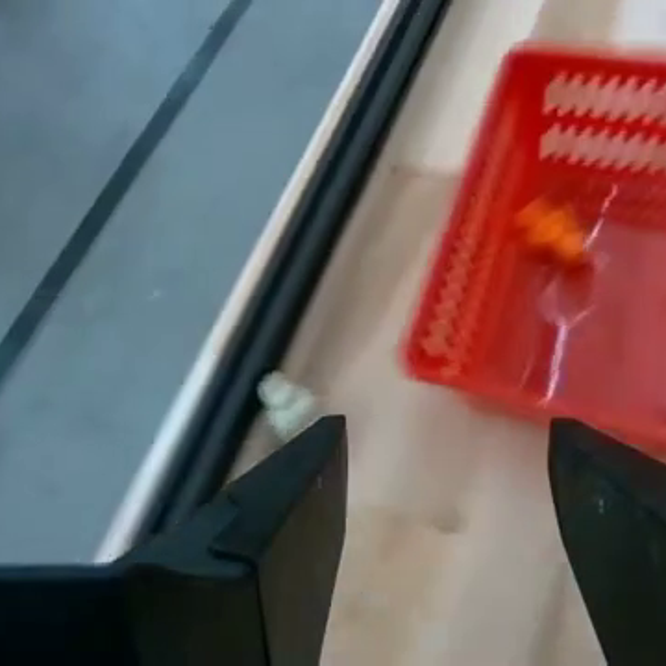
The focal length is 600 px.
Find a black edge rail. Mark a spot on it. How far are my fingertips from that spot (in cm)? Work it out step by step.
Where the fingertips would meet: pixel (451, 443), depth ≈ 11.0 cm
Black edge rail: pixel (228, 409), depth ≈ 24.6 cm
Ahead = object depth - fingertip depth = 24.6 - 11.0 = 13.6 cm
Right of the fingertips ≈ -7.9 cm
Down from the fingertips ≈ 1.0 cm
Straight-line distance = sqrt(ahead^2 + right^2 + down^2) = sqrt(13.6^2 + (-7.9)^2 + 1.0^2) = 15.8 cm
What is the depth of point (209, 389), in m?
0.25
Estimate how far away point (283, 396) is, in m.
0.25
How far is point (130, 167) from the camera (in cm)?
155.6
